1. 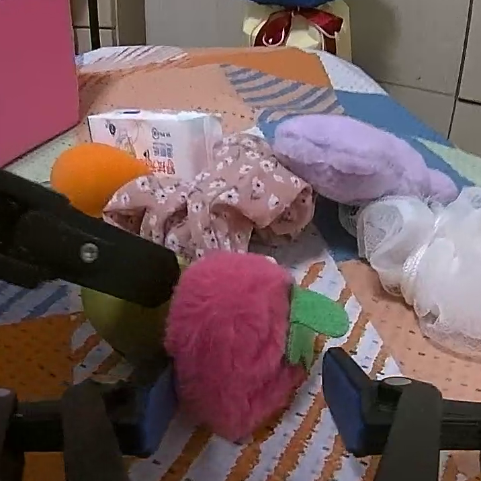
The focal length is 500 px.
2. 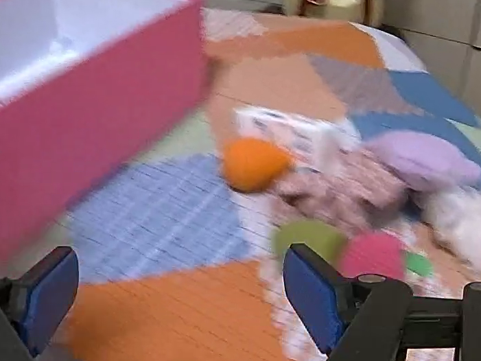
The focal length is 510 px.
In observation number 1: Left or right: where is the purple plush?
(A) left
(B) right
(B)
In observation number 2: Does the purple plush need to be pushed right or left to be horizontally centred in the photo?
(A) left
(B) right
(A)
